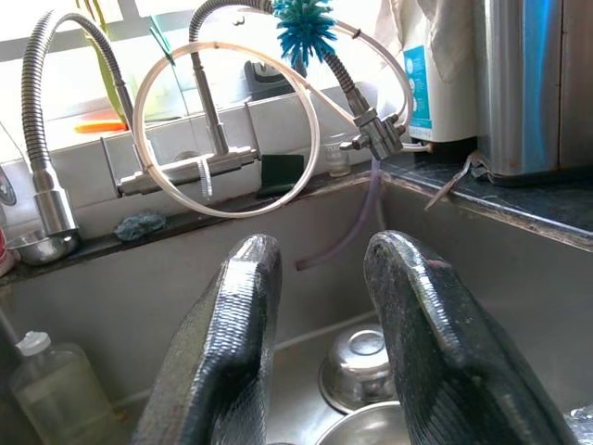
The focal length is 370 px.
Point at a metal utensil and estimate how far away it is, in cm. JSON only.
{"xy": [377, 424], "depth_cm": 39.3}
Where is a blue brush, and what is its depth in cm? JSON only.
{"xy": [308, 25], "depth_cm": 34.0}
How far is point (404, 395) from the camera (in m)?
0.075
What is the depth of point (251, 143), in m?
0.505
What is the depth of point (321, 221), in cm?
53.7
